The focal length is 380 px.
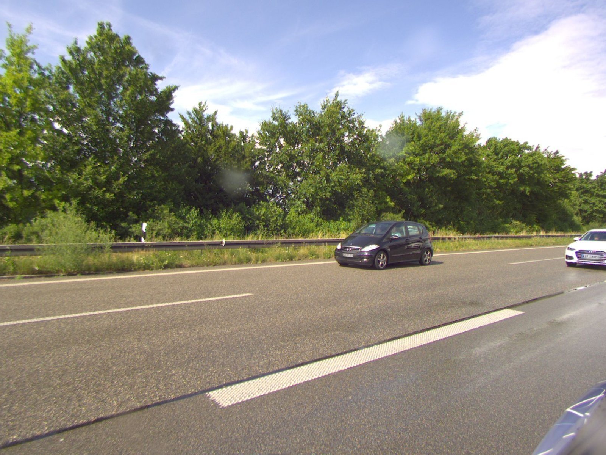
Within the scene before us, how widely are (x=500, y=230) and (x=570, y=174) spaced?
12.4 m

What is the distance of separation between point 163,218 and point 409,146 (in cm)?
1727

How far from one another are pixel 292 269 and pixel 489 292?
5.21 metres

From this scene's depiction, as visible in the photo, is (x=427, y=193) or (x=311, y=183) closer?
(x=311, y=183)

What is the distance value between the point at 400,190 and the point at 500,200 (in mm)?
11823

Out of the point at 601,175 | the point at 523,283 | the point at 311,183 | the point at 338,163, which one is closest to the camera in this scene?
the point at 523,283

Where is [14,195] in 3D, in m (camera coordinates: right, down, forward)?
(-10.06, -1.08, 12.42)

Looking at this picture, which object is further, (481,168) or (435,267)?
(481,168)

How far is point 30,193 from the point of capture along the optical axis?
505 inches

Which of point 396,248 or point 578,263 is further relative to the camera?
point 578,263

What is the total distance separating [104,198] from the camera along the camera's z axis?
1366 cm

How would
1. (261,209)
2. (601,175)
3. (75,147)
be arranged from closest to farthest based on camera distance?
(75,147)
(261,209)
(601,175)

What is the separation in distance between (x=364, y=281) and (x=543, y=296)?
358cm

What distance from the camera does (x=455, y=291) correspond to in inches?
333

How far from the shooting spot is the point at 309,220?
70.0 ft

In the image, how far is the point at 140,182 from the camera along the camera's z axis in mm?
14972

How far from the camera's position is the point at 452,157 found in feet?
88.6

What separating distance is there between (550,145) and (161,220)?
3810 cm

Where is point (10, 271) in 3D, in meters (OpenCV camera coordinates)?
(-7.55, 1.10, 9.22)

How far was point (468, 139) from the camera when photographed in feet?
91.5

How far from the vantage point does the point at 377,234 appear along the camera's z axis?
12578 millimetres

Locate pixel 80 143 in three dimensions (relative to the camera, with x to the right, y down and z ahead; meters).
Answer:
(-8.60, -3.14, 13.94)

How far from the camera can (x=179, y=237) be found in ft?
48.2
